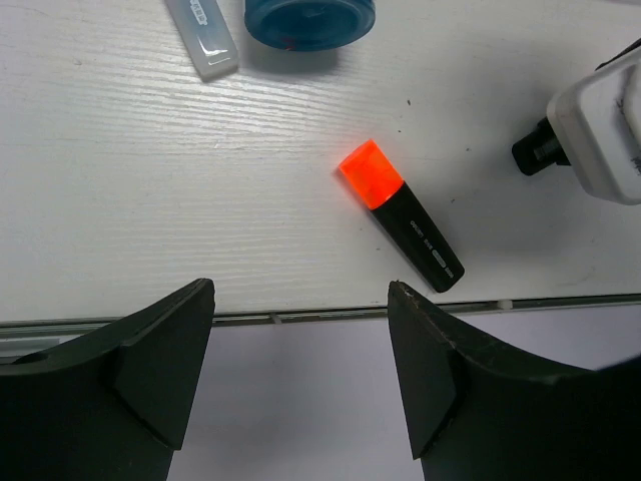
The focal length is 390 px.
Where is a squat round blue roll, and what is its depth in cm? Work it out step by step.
Pixel: (305, 25)
Edges: (245, 25), (372, 25)
Apparent size = 372 − 245 = 127 px
Actual size ≈ 6.2 cm
Depth = focal length × actual size / apparent size = 390 × 6.2 / 127 = 19.0 cm
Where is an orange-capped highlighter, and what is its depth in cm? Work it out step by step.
Pixel: (368, 170)
Edges: (354, 152), (453, 284)
Apparent size = √((453 − 354)² + (284 − 152)²) = 165 px
Actual size ≈ 10.4 cm
Depth = focal length × actual size / apparent size = 390 × 10.4 / 165 = 24.6 cm
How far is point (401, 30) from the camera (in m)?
0.238
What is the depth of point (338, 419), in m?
0.247
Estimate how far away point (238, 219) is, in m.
0.225
